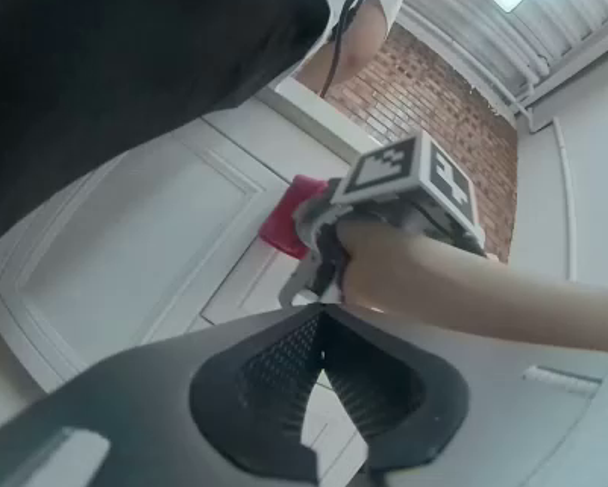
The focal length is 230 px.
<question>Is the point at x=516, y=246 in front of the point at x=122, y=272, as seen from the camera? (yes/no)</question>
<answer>No.</answer>
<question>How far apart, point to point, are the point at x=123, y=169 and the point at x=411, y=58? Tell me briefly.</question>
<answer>67.6 inches or so.</answer>
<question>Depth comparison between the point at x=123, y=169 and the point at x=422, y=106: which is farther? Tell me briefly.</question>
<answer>The point at x=422, y=106, by depth.</answer>
